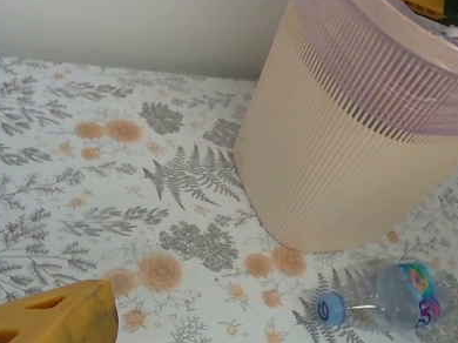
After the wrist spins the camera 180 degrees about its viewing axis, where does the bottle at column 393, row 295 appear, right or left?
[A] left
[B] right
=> [A]
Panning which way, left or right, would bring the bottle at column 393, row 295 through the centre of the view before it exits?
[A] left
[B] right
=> [B]
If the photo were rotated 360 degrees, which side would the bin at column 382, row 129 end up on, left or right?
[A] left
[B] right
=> [B]
